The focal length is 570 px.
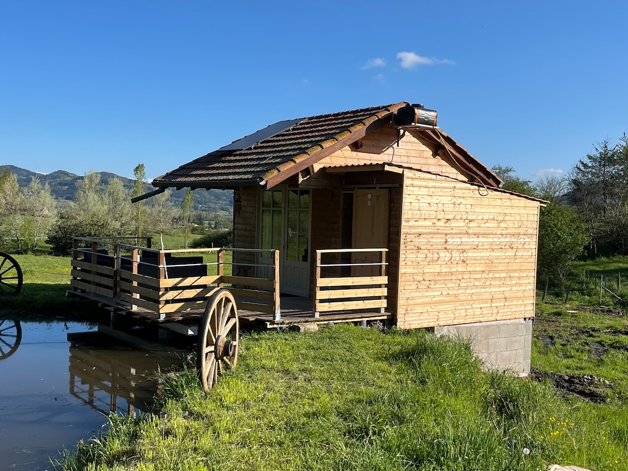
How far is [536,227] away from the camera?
13.0 m

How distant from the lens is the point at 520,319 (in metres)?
13.0

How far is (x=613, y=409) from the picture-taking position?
32.4ft

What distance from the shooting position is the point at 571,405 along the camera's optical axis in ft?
31.5

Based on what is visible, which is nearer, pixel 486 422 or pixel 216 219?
pixel 486 422

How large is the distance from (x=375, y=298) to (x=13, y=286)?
1088 cm

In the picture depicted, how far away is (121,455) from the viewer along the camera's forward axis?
19.2 ft

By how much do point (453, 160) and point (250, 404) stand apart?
8600mm

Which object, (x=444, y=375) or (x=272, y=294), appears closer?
(x=444, y=375)

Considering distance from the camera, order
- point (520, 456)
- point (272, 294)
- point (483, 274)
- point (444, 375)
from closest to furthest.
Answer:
point (520, 456)
point (444, 375)
point (272, 294)
point (483, 274)

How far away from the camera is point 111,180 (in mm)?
50196

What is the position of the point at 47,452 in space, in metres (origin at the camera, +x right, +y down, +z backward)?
(-3.32, 2.70, -7.14)

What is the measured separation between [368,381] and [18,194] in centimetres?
4761

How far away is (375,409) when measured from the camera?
645cm

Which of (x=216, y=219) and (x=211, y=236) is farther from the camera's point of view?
(x=216, y=219)

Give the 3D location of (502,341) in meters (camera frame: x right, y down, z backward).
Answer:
(4.20, 2.35, -12.74)

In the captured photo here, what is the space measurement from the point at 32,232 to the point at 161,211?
15420 mm

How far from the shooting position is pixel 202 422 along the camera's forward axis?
6243 mm

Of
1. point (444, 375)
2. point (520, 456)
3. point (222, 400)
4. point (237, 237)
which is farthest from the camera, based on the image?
point (237, 237)

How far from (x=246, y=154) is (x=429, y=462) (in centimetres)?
911

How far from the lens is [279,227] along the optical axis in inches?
543

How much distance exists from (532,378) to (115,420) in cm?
887

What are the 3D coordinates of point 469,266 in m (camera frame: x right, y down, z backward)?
(3.24, 0.65, -11.92)
